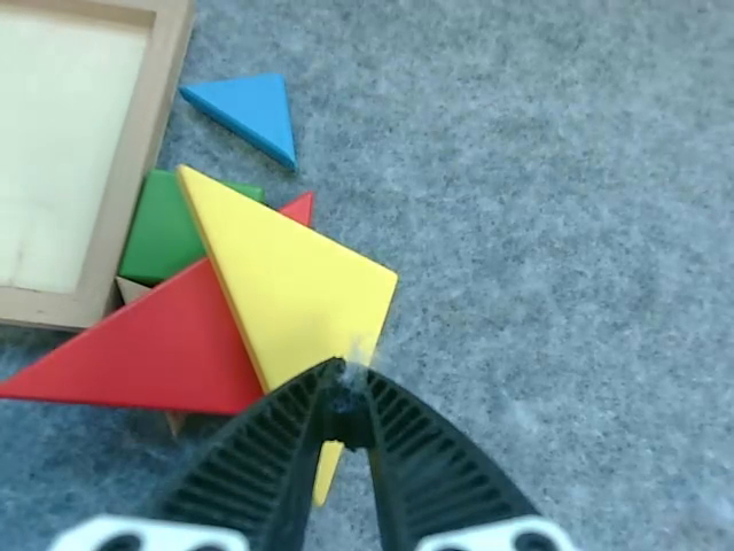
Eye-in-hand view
Along the viewing direction, how far away is the spot at (528, 106)? [meters] A rough figure will do. About 0.19 m.
Give the depth of the spot at (20, 208) relative to the camera. [meters] A rough figure will do. About 0.16 m.
Is the spot at (232, 121) more than 0.4 m from where the picture was taken? Nope.
What's the additional depth of the spot at (227, 72) compared with the spot at (163, 428)? [meters] A rough figure will do. About 0.04 m.
